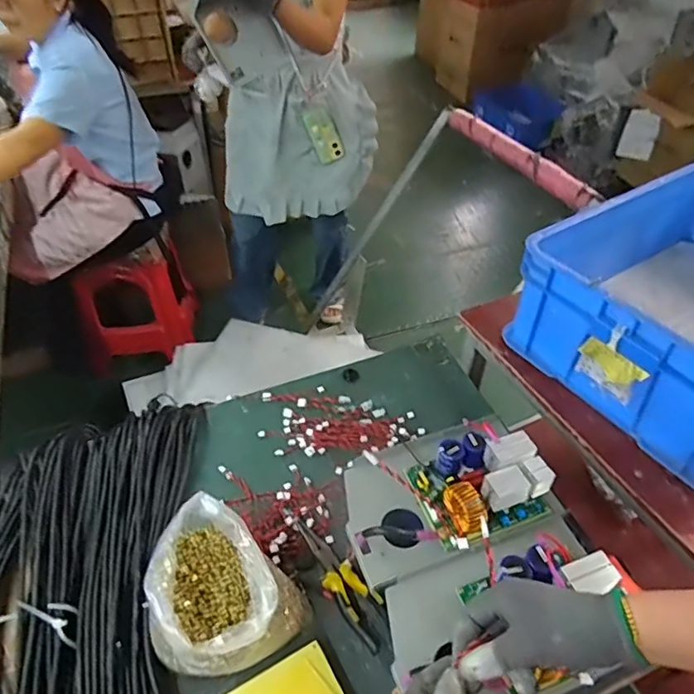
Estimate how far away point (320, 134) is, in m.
1.606
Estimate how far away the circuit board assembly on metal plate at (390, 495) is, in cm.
70.9
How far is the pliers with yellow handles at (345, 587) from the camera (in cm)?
72.5
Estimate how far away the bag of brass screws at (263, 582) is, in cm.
63.1
